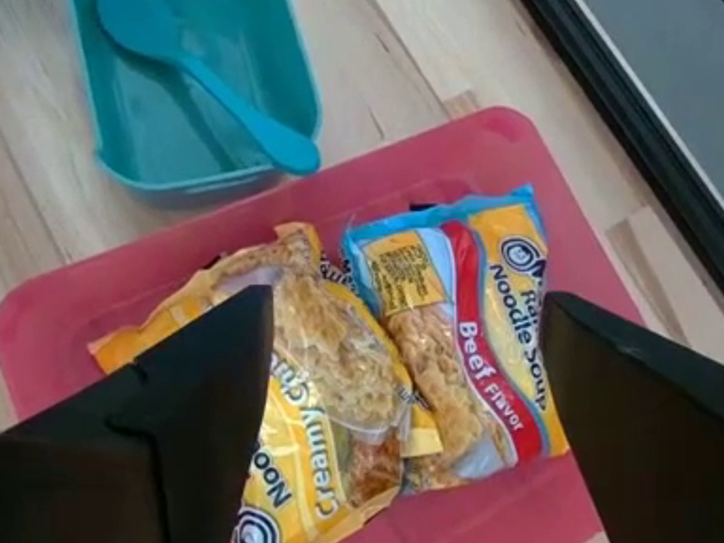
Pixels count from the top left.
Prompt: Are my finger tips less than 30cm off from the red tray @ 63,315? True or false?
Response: true

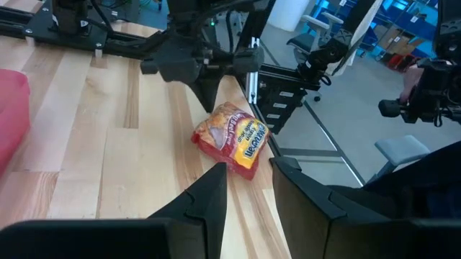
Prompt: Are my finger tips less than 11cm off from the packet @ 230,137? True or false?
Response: false

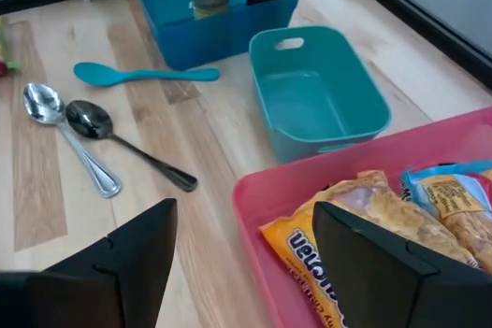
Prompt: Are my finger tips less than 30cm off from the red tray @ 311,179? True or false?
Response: true

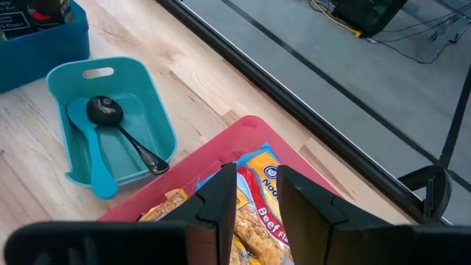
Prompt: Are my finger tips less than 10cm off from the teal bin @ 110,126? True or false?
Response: false

